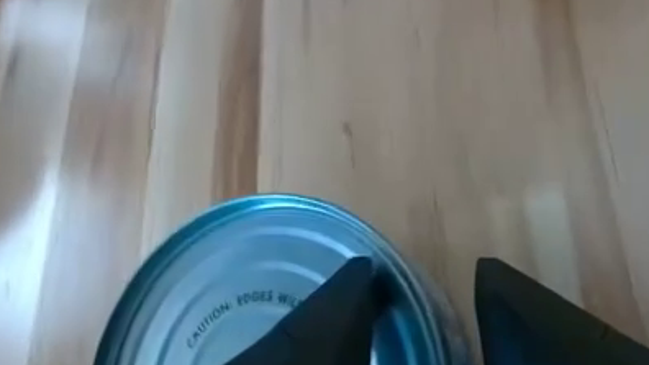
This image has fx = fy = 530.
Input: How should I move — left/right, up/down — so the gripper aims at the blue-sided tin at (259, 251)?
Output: Move 3.5 cm left and 0.7 cm up.
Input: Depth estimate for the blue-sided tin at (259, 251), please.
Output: It's roughly 10.9 cm from the lens.
